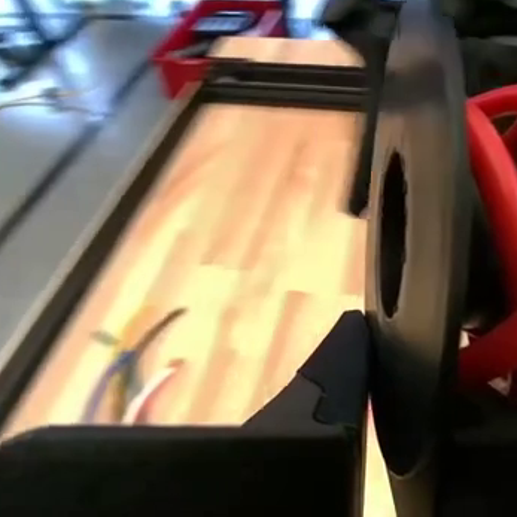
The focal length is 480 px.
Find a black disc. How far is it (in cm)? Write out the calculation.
Location: (419, 221)
Edges: (400, 476), (434, 9)
Span in pixels = √((434 − 400)² + (476 − 9)²) = 468 px
Real span ≈ 7.1 cm
Depth = focal length × real span ÷ span in pixels = 480 × 7.1 ÷ 468 = 7.3 cm
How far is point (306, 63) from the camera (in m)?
0.67
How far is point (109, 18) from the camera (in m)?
2.81
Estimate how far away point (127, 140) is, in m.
2.02
